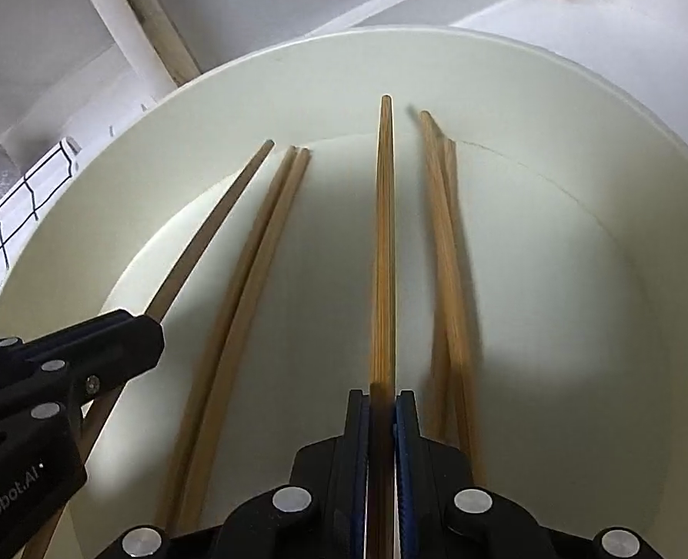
Work out how far the spot at <268, 60> is from the camera's viewpoint. Around 0.21 meters
Report the depth value at the chopstick seen at <213, 229>. Around 0.22 meters
How far back from the lens is the spot at <180, 433>? Around 0.18 meters
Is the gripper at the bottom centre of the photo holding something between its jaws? Yes, it is holding a thin stick between its two jaws.
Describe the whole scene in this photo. A black gripper at the bottom holds a wooden chopstick upright in the view, above a round, pale container. Several more chopsticks lie in or over the container on both sides, and a second black robotic gripper reaches in from the left. A black wire grid and pale surfaces are visible beyond the rim.
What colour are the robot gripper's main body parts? The gripper's main body parts are black.
Tell me the distance from the viewpoint to the spot at <125, 0>. Around 0.19 meters
